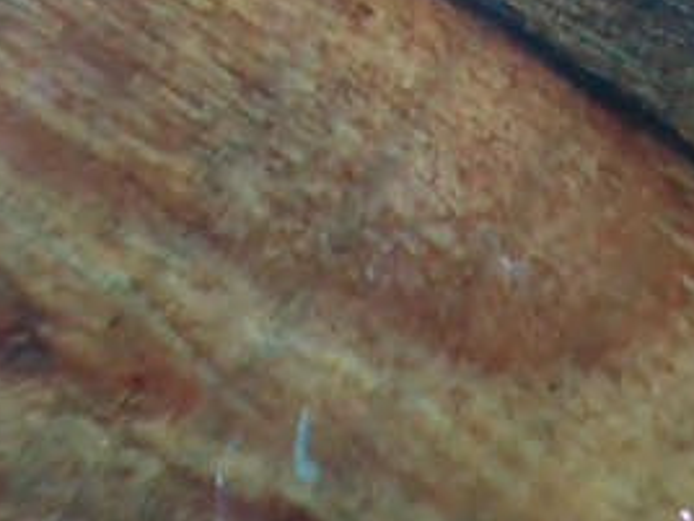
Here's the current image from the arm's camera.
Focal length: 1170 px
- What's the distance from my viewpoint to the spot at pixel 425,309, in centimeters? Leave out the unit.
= 35.3
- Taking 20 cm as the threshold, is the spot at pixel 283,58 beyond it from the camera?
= Yep
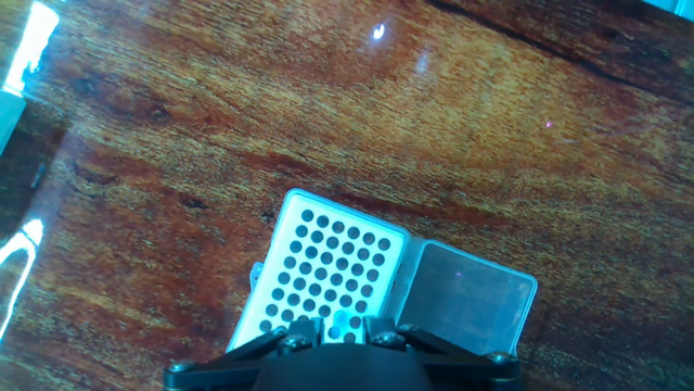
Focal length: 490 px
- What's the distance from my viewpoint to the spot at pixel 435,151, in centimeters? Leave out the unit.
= 37.4
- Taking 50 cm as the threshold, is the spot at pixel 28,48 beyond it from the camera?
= Nope
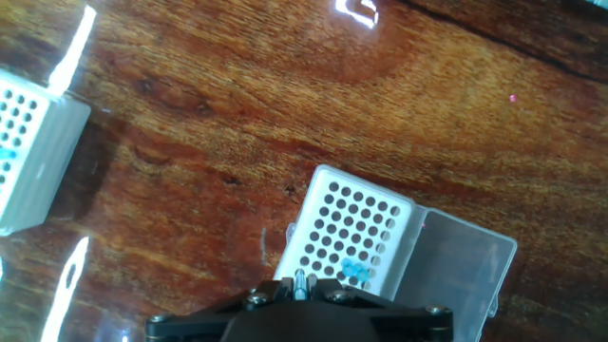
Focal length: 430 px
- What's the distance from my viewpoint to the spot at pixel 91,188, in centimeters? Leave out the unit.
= 39.6
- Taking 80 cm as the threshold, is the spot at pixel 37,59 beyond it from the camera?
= Nope
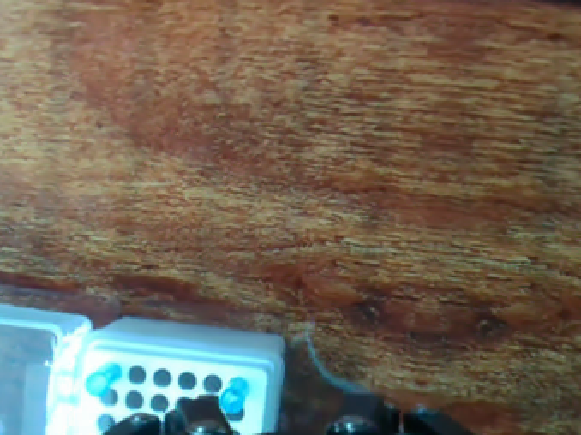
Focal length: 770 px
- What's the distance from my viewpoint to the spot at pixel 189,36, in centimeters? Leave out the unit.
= 37.5
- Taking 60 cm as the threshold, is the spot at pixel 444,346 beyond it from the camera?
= Nope
